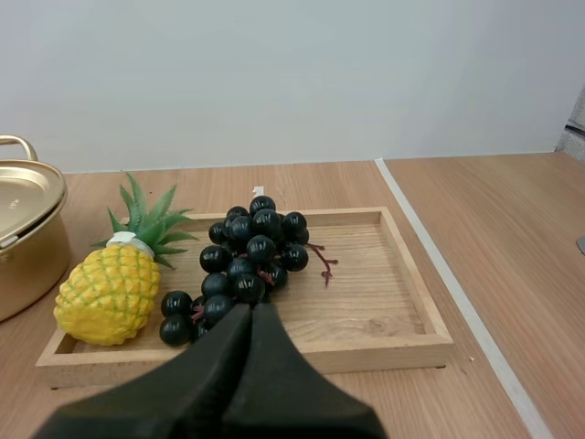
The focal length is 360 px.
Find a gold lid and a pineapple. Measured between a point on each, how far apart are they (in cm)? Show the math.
Gold lid: at (31, 185), depth: about 30.7 cm
Pineapple: at (104, 301), depth: about 21.5 cm
Gap in the image plane: about 14.0 cm
Depth gap = 30.7 - 21.5 = 9.2 cm
Total distance = sqrt(gap in the image plane^2 + depth gap^2) = sqrt(14.0^2 + 9.2^2) = 16.8 cm
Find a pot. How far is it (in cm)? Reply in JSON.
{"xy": [35, 253], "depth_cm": 26.5}
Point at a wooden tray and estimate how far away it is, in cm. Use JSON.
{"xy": [375, 320], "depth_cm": 25.9}
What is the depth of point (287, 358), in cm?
7.7
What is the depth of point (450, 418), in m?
0.21
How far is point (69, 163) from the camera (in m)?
0.46
